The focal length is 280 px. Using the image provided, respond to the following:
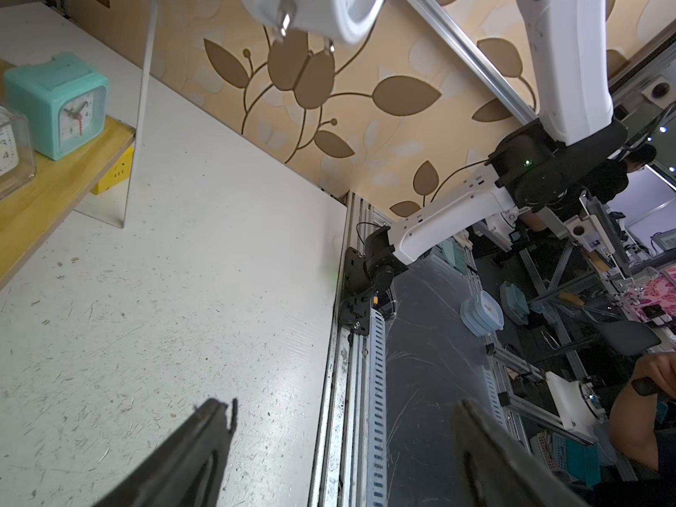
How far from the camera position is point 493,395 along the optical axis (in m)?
0.694

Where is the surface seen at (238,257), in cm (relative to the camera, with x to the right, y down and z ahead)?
(-17.1, 0.7, 48.9)

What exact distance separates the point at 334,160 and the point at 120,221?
0.509m

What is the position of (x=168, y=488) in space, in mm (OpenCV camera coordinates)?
(-38, 50, 64)

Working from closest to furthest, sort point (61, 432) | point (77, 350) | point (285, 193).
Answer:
point (61, 432) < point (77, 350) < point (285, 193)

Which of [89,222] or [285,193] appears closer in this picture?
[89,222]

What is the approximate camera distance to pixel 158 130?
1.738 feet

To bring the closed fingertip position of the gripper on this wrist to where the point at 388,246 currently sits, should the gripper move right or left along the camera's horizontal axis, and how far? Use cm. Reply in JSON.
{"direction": "right", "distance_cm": 8.5}

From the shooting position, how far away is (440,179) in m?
0.764

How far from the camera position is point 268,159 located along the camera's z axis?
0.674m

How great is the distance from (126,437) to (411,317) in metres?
0.541

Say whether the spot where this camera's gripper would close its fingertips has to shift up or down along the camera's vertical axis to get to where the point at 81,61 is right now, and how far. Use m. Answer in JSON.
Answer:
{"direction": "up", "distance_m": 0.199}

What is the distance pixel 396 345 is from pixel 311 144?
1.677 feet

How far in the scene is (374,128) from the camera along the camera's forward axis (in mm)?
697

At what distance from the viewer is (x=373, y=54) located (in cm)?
59.2

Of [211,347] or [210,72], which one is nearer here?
[211,347]

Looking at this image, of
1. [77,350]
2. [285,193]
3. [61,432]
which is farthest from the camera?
[285,193]

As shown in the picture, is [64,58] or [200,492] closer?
[200,492]

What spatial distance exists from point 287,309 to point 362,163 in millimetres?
447

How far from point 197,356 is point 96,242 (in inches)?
7.65

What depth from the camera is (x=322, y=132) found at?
717 mm

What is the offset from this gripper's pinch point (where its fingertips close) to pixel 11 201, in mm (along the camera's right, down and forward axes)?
(-242, -86, 116)

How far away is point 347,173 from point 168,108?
433 mm

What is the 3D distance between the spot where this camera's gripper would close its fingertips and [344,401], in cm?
40.6

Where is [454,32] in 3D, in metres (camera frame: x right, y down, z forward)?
(0.219, -0.387, 0.525)

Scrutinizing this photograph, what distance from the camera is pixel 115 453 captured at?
288 mm

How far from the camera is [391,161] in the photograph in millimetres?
748
